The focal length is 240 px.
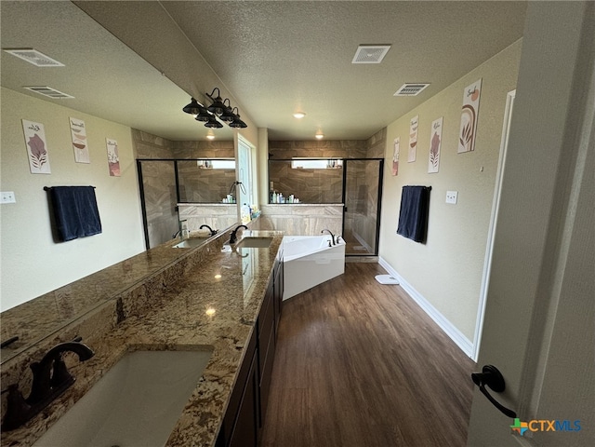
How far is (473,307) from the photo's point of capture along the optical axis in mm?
2135

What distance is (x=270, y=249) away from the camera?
93.8 inches

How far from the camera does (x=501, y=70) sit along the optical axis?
185cm

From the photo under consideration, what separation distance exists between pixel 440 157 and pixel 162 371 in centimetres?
303

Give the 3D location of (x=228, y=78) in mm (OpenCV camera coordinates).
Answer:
(-704, -1469, 2432)

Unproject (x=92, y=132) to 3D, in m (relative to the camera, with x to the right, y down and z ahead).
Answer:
(-0.80, -0.35, 0.94)

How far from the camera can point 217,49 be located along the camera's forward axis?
1.91 meters

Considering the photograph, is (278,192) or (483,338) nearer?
(483,338)

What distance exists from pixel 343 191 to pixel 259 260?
323 cm

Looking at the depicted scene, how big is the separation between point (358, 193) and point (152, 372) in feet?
16.4

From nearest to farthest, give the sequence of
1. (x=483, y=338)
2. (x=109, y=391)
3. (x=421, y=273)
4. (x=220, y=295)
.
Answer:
(x=483, y=338), (x=109, y=391), (x=220, y=295), (x=421, y=273)

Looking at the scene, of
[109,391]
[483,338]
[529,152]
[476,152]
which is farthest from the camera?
[476,152]

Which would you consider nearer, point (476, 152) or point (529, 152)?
point (529, 152)

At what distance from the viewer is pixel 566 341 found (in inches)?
17.7

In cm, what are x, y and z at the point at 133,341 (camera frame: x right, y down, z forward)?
(-63, 45, 92)

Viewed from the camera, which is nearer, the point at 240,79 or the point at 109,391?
the point at 109,391

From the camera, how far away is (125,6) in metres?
1.18

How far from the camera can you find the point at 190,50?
6.00 feet

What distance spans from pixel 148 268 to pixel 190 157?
2.94ft

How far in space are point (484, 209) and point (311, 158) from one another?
3892mm

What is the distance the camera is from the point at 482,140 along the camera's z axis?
2049mm

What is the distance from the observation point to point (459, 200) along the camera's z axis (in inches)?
92.0

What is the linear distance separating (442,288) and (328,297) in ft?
4.45
